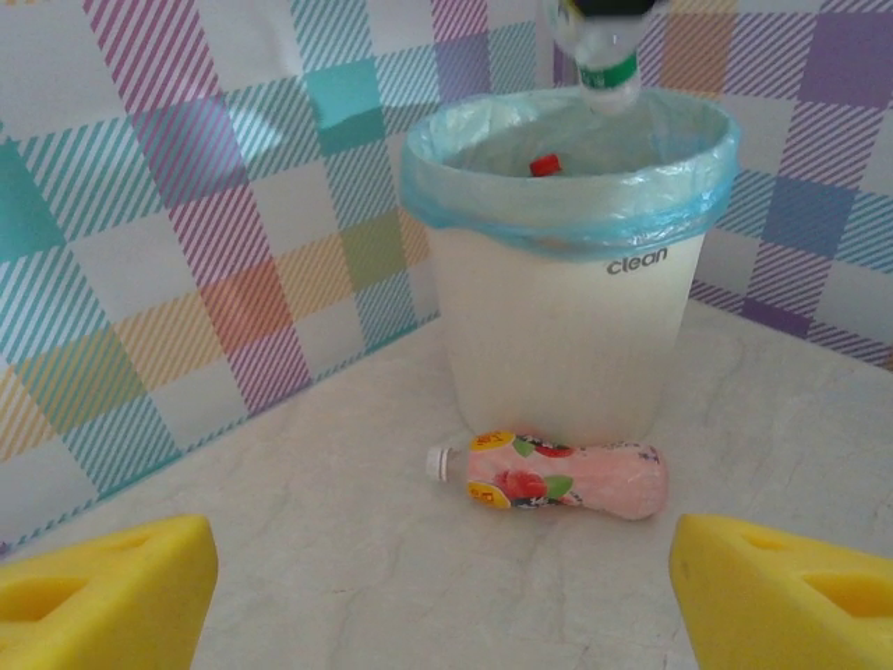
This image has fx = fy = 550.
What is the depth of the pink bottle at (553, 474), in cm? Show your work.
Actual span ≈ 20.7 cm
Edge pixels: (427, 463), (666, 484)
Apparent span = √((666 - 427)² + (484 - 463)²) = 240 px
Distance from the camera = focal length × actual span / apparent span = 550 × 20.7 / 240 = 47.4 cm
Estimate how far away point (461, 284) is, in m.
0.460
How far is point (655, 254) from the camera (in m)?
0.395
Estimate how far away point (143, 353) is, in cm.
56.0
